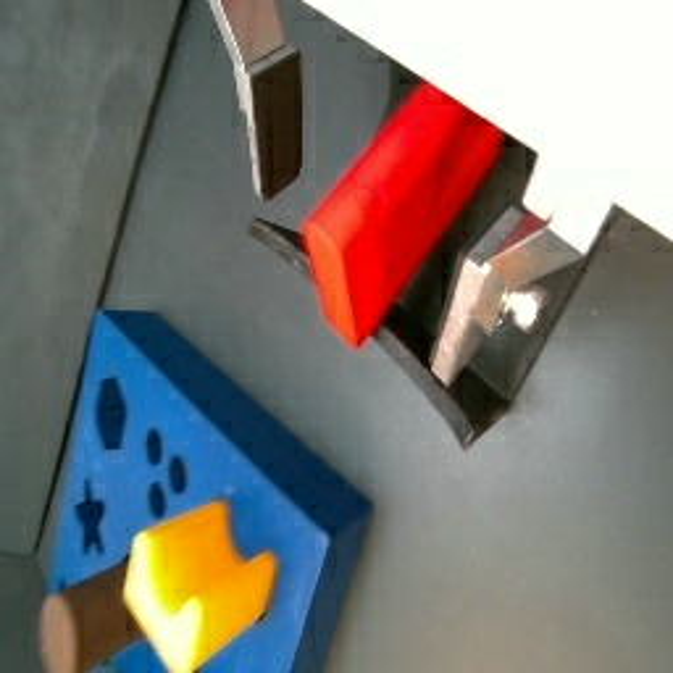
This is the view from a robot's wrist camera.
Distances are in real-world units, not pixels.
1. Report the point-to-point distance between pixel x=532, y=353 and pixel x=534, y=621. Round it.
10 cm
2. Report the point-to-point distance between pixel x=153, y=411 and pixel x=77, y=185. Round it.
19 cm
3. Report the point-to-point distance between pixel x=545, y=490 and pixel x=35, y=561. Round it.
53 cm
